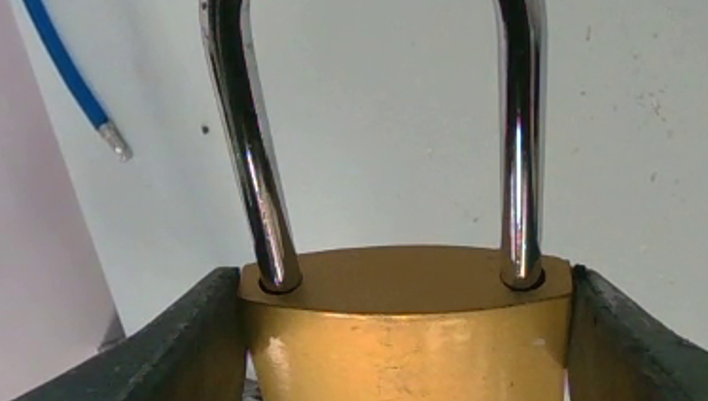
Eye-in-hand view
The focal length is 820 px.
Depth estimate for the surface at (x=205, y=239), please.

About 23.2 in.

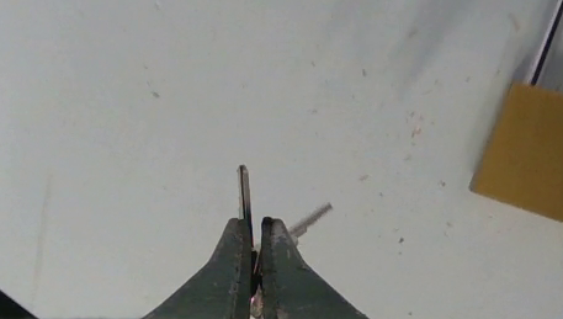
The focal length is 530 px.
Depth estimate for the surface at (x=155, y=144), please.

About 9.6 in.

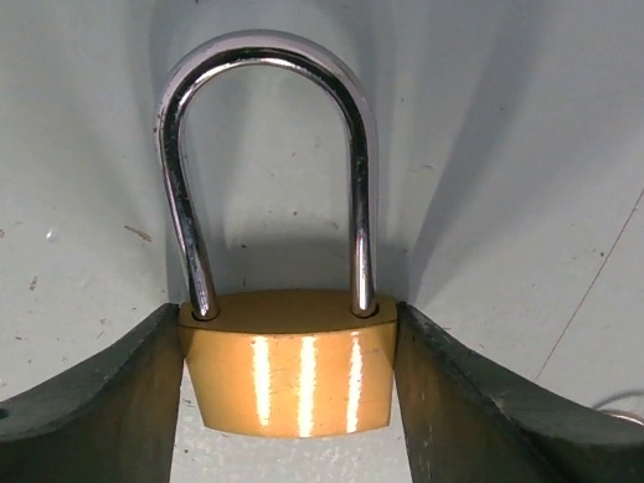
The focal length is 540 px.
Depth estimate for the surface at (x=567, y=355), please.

About 6.3 in.

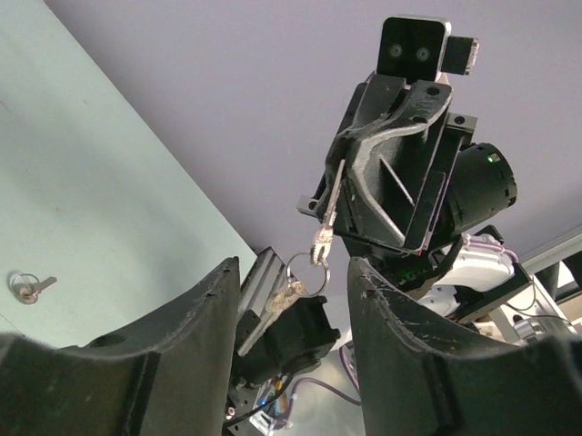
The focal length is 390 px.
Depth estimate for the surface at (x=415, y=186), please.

About 8.4 in.

